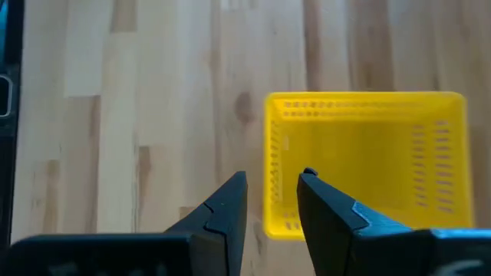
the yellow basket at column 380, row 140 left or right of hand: Right
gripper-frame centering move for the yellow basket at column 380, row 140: Right: 11.8 centimeters / down: 3.1 centimeters
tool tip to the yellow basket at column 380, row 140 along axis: 13.2 centimeters
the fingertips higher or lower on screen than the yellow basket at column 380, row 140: Lower
